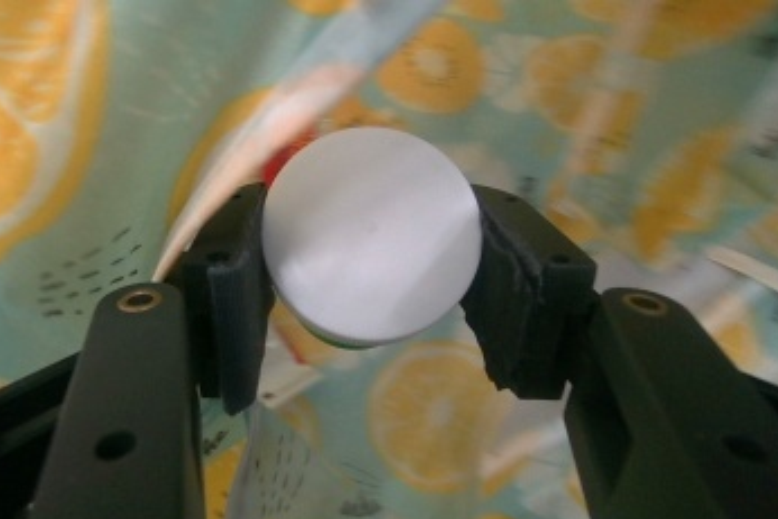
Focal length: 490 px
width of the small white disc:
0.044 m.
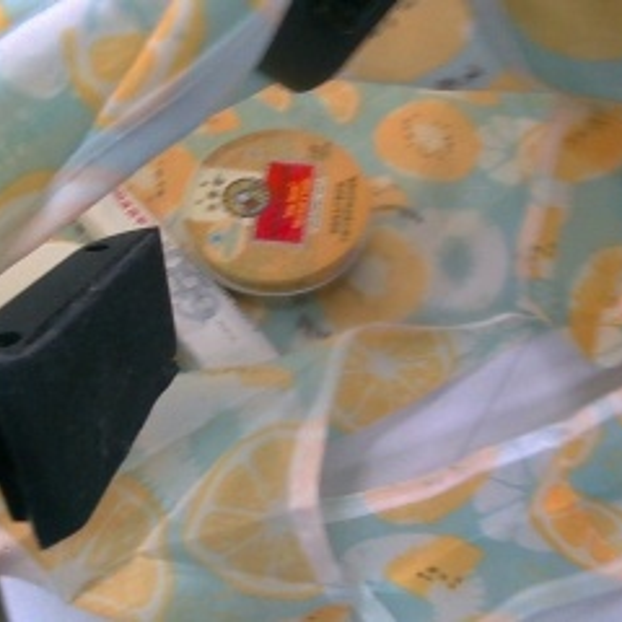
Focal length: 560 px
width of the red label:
0.016 m.
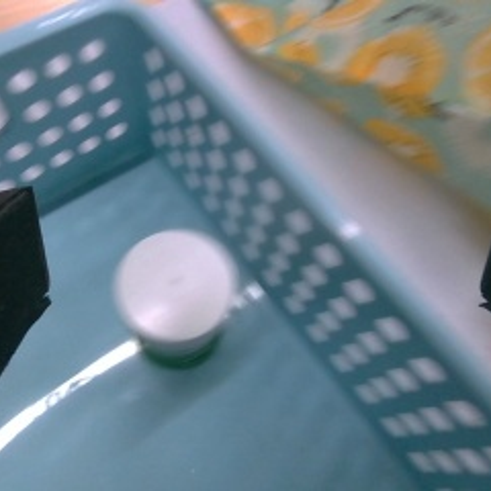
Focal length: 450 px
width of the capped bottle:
0.041 m.
